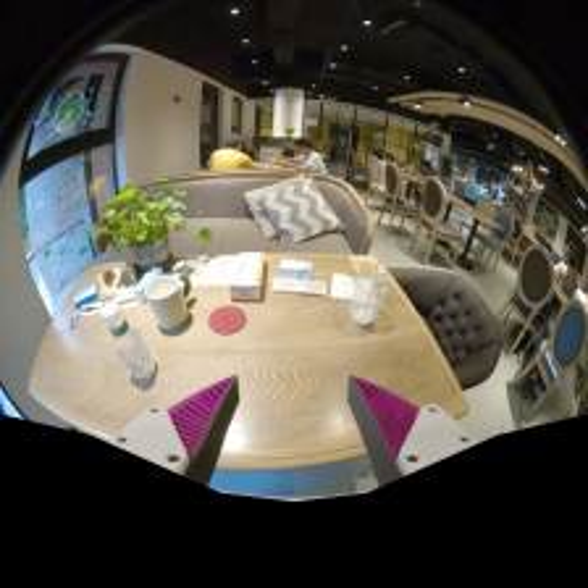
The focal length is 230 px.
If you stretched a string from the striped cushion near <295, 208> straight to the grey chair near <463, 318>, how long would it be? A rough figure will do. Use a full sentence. The striped cushion near <295, 208> and the grey chair near <463, 318> sit about 106 centimetres from each other.
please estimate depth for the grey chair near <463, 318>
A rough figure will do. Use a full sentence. The range from the camera to the grey chair near <463, 318> is 74 centimetres.
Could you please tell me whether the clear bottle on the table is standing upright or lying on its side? The clear bottle is standing upright.
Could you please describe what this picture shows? A gripper with two magenta-lined fingers faces a wooden table in a café-like room, with a mug, a bottle, a glass pitcher, papers and a plant on the table and a cushioned sofa behind it.
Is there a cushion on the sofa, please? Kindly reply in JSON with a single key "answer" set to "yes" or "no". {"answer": "yes"}
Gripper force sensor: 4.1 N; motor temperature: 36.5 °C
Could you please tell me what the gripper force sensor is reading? The gripper force sensor is reading 4.1 N.
